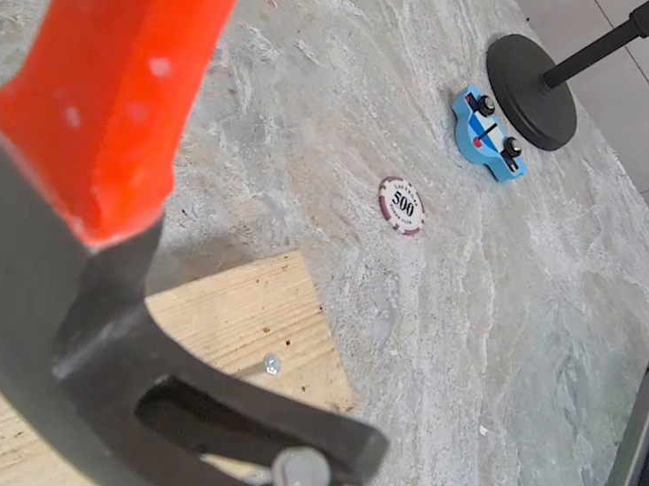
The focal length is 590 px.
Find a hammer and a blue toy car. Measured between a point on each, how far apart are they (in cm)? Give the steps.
Hammer: at (30, 193), depth ~ 6.8 cm
Blue toy car: at (487, 146), depth ~ 46.3 cm
Difference in the image plane ~ 17.8 cm
Depth difference = 46.3 - 6.8 = 39.5 cm
Straight-line distance = sqrt(difference in the image plane**2 + depth difference**2) = sqrt(17.8**2 + 39.5**2) = 43.3 cm
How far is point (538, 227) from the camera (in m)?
0.488
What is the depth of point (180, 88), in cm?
6.0
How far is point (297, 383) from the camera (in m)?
0.264
